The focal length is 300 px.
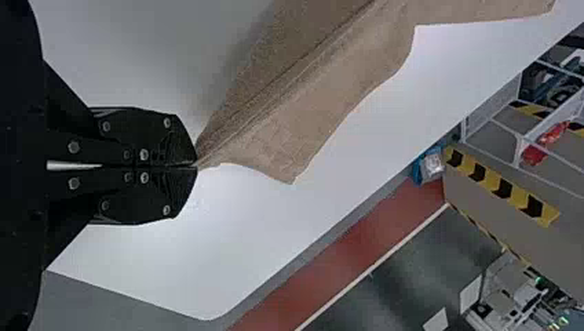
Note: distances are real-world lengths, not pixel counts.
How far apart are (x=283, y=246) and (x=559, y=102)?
2556 mm

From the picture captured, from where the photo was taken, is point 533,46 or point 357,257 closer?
point 533,46

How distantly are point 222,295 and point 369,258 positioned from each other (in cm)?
248.8

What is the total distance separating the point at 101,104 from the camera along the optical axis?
0.921 feet

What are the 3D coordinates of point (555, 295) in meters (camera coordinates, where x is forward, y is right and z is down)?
(7.984, 6.968, 3.535)

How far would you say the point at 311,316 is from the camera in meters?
2.876

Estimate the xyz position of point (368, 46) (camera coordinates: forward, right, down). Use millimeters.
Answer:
(379, 91, -150)

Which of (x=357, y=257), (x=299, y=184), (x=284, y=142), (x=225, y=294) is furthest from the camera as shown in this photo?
(x=357, y=257)

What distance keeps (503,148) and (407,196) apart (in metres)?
0.765

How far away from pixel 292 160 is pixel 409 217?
2560 mm

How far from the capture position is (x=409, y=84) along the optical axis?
474mm

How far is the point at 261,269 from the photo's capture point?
0.552m

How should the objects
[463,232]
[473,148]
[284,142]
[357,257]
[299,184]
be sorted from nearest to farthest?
1. [284,142]
2. [299,184]
3. [473,148]
4. [357,257]
5. [463,232]

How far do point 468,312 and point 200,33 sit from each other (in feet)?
29.179

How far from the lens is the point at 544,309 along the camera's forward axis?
8051mm

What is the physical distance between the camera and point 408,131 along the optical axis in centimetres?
54.0

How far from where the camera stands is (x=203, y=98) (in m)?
0.327

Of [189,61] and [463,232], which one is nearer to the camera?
[189,61]

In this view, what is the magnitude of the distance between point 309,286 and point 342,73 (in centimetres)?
242.5

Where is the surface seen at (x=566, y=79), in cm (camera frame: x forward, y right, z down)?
(218.0, 198.5, -62.3)

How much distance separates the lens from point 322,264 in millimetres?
2421

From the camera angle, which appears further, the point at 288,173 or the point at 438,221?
the point at 438,221

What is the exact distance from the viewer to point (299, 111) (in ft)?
1.237
